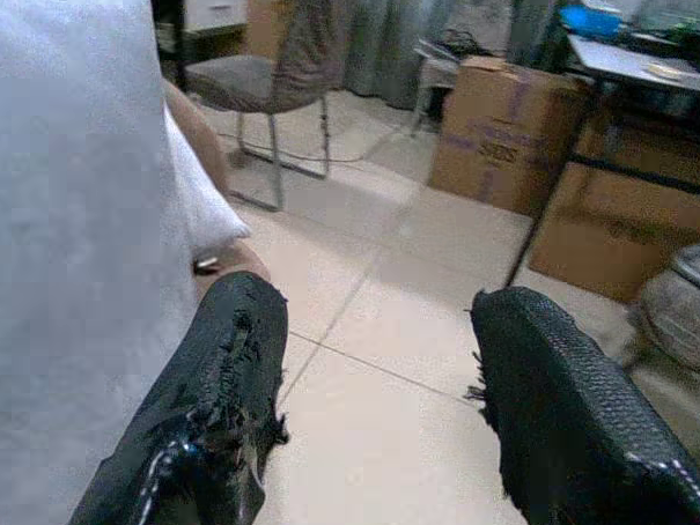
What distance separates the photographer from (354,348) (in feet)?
3.953

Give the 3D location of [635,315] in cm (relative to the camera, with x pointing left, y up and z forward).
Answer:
(-56.0, -10.3, 93.0)

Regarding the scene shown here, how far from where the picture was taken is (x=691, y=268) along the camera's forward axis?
926 mm

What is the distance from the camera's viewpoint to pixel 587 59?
1182 millimetres

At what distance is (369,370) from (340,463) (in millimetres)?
257

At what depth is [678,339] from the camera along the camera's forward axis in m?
0.862

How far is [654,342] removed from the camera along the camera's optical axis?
2.956 feet

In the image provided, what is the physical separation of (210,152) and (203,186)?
0.496 feet

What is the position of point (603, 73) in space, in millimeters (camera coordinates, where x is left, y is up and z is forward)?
(-578, 432, 1077)

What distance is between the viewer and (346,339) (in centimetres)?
122.8

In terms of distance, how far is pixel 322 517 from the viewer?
86.2 centimetres

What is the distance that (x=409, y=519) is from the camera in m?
0.876

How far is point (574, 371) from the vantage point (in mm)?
68

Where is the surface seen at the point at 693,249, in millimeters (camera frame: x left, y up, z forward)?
(-721, 28, 997)
